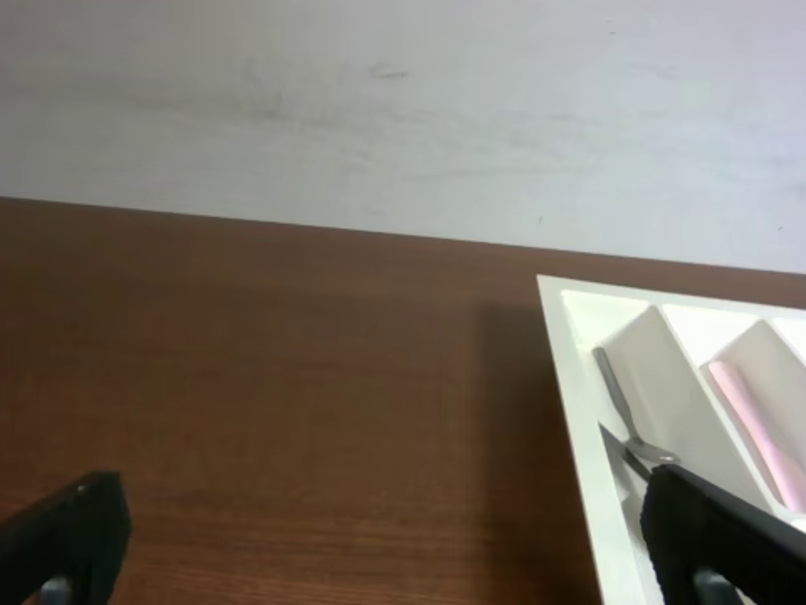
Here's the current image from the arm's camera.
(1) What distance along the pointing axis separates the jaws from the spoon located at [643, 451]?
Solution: 197 millimeters
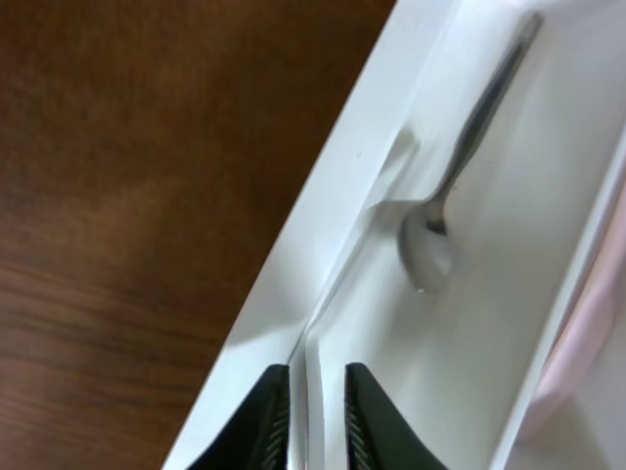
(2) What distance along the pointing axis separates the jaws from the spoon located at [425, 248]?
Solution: 83 millimeters
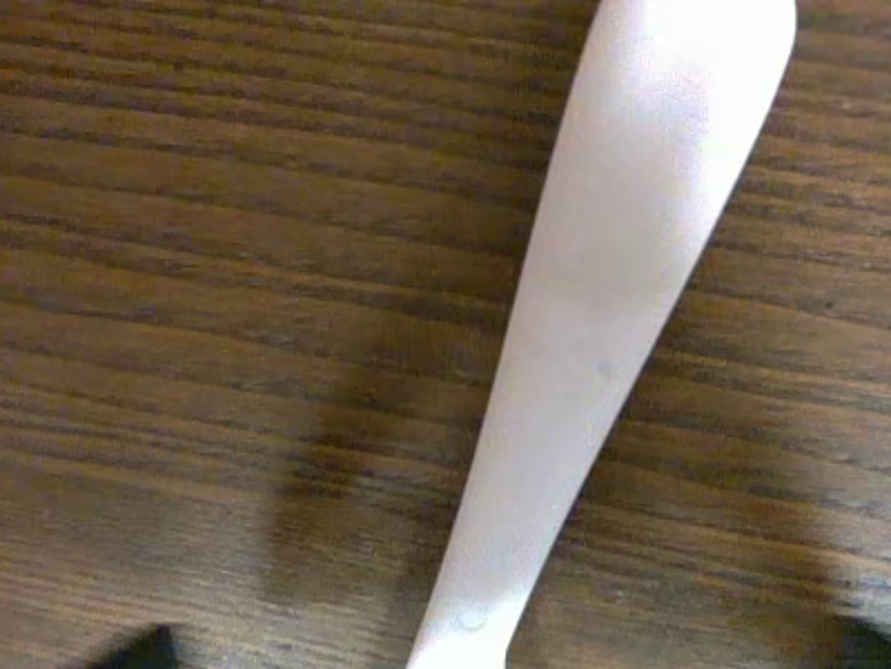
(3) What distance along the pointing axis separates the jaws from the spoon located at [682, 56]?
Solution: 18 millimeters
